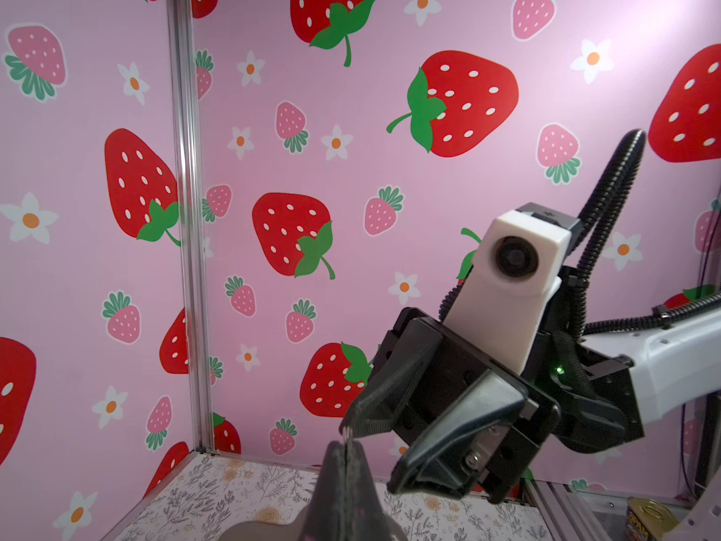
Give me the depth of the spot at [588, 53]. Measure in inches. 21.6
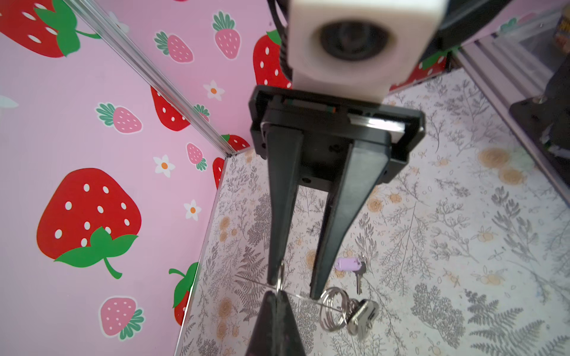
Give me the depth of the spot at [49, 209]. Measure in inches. 14.3
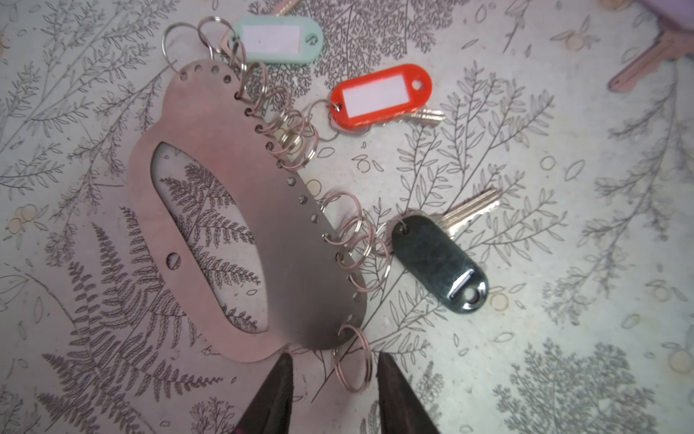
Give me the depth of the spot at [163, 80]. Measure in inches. 5.2
